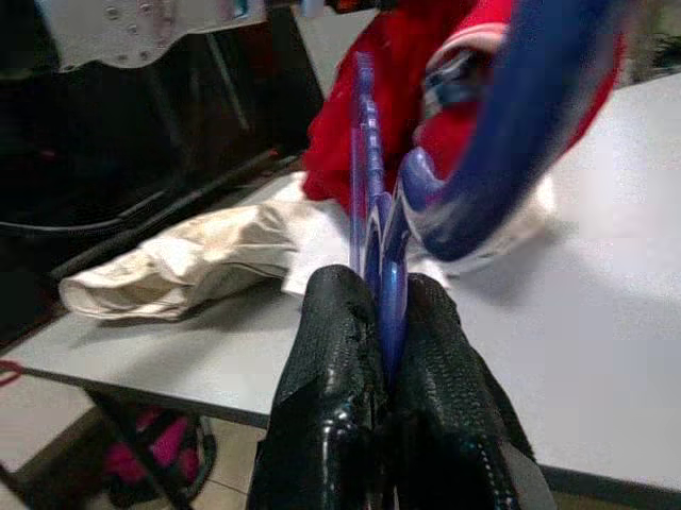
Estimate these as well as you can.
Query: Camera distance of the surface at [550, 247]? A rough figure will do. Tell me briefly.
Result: 33 centimetres from the camera.
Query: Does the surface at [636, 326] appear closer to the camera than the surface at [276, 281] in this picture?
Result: Yes.
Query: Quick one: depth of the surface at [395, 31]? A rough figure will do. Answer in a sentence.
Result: The depth is 28 centimetres.
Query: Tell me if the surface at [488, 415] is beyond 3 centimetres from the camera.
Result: Yes.
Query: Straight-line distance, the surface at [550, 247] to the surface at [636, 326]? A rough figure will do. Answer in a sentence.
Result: I get 11 centimetres.
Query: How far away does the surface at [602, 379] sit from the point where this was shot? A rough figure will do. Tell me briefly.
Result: About 21 centimetres.
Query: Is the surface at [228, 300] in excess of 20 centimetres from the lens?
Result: Yes.
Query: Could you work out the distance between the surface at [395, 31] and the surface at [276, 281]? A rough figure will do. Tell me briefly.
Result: roughly 28 centimetres
